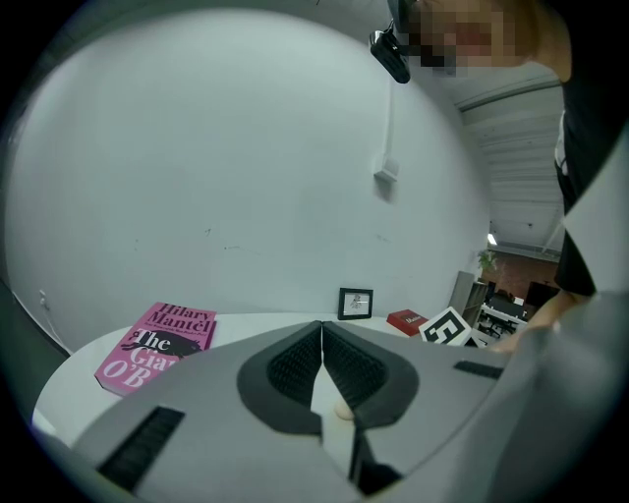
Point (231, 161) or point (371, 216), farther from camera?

Point (371, 216) is the more distant one.

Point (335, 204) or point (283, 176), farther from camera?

Point (335, 204) is the more distant one.

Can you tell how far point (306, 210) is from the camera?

Estimated at 0.440 m.

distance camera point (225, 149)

Its depth is about 0.333 m.

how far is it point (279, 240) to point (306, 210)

Around 0.120 m.

